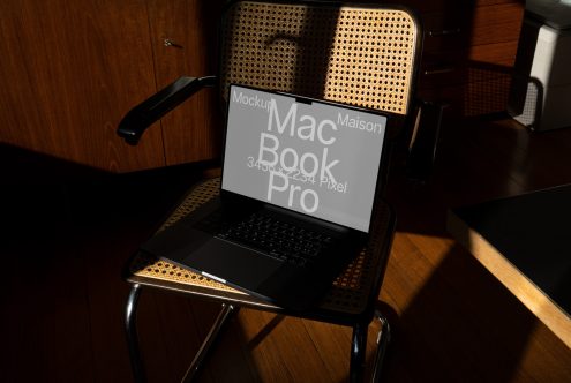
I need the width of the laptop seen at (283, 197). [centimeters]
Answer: Approx. 32.5 centimeters
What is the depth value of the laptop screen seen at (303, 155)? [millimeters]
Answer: Approx. 1884 millimeters
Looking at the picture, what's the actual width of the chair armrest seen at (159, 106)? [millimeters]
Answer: Approx. 43 millimeters
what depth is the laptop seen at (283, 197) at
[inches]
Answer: Approx. 75.9 inches
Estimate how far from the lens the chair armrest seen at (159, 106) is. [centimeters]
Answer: Approx. 191.1 centimeters
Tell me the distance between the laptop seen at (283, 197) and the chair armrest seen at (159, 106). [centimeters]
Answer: Approx. 31.0 centimeters
